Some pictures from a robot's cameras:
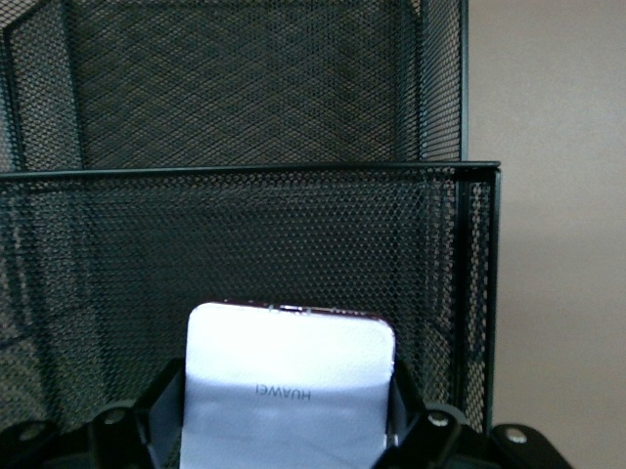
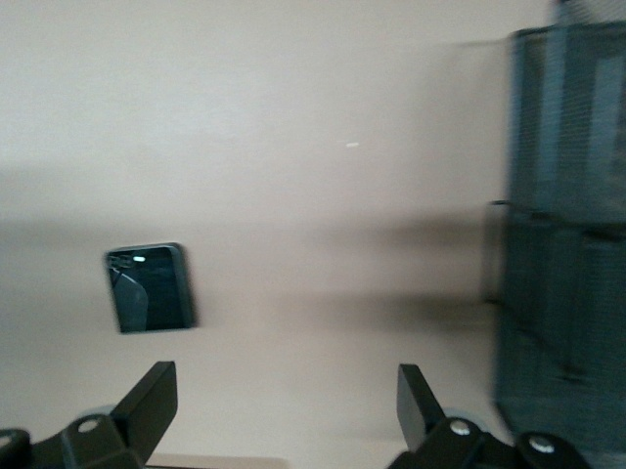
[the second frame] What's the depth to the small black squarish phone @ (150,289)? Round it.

Roughly 36 cm.

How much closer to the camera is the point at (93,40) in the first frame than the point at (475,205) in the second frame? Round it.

6 cm.

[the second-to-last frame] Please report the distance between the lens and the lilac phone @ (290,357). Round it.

Roughly 14 cm.

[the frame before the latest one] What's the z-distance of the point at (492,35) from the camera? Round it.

Roughly 28 cm.

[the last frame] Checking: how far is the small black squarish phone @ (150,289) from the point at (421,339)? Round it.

Roughly 26 cm.

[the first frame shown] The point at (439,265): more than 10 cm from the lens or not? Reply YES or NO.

YES.

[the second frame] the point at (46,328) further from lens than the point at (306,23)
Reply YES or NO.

YES.

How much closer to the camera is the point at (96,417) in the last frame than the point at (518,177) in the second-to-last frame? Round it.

18 cm.

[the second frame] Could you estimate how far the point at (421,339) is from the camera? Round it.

Roughly 35 cm.

